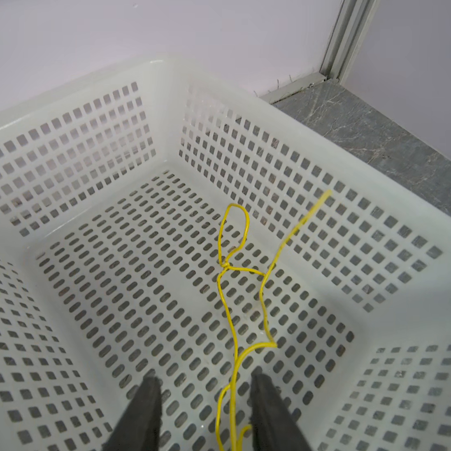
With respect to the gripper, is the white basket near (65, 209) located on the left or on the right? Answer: Left
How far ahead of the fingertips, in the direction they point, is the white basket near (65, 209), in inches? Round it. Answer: 8 inches
